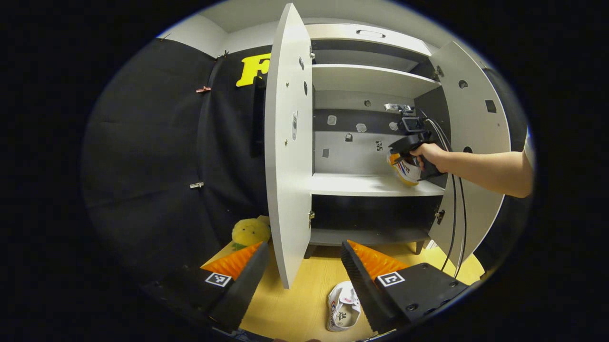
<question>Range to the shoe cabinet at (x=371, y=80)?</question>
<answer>Approximately 0.444 meters.</answer>
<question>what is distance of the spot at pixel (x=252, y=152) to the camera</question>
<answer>Approximately 0.772 meters.</answer>
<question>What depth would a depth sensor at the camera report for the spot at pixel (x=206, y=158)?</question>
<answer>Approximately 0.785 meters.</answer>
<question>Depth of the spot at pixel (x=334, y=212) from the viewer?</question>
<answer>Approximately 0.634 meters.</answer>
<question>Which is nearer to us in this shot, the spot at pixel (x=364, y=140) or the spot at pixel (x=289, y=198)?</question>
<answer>The spot at pixel (x=289, y=198).</answer>
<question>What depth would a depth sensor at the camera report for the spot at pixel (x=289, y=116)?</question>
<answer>Approximately 0.202 meters.</answer>
